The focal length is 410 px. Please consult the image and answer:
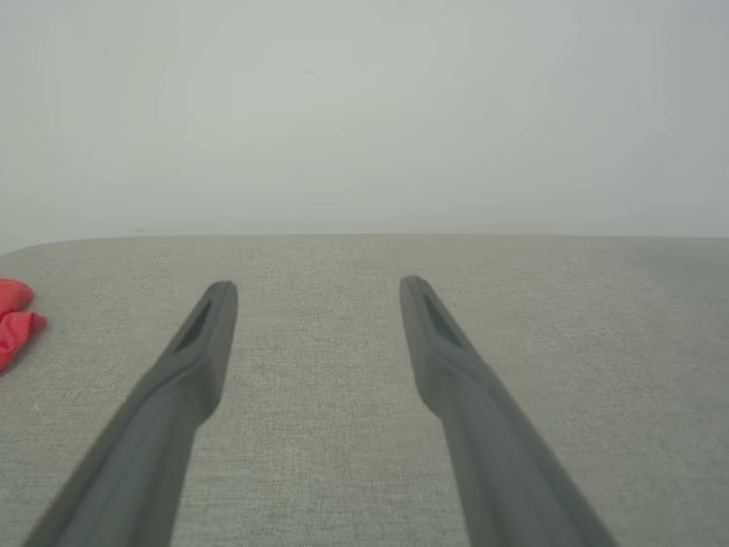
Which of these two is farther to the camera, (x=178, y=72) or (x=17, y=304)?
(x=178, y=72)

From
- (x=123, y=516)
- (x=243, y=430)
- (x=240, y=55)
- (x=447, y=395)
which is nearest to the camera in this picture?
(x=123, y=516)

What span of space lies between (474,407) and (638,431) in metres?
0.234

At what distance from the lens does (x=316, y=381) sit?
10.27 inches

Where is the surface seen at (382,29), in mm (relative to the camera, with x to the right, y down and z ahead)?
(22, -310, 516)

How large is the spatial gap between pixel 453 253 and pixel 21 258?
0.453 metres

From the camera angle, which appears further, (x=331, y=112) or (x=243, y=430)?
(x=331, y=112)

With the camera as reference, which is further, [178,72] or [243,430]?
[178,72]

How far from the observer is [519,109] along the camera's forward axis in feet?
1.912

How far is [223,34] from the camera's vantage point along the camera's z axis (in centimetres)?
49.8

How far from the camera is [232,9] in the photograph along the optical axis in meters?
0.486

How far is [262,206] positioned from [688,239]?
558 mm

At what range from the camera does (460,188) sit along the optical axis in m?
0.631

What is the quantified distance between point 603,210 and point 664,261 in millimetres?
266

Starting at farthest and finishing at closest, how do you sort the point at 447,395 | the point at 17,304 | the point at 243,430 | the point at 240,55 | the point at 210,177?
1. the point at 210,177
2. the point at 240,55
3. the point at 17,304
4. the point at 243,430
5. the point at 447,395

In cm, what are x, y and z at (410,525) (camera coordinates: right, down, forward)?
(2.1, 11.7, 19.4)

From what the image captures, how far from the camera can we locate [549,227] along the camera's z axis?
0.679 meters

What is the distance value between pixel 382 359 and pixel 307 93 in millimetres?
407

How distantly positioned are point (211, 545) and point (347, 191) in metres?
0.500

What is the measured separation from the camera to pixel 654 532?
0.200 m

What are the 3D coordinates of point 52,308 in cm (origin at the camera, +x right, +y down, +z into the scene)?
(-25.6, 2.9, 32.0)

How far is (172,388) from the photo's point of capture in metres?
0.071

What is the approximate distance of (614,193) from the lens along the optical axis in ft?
2.175
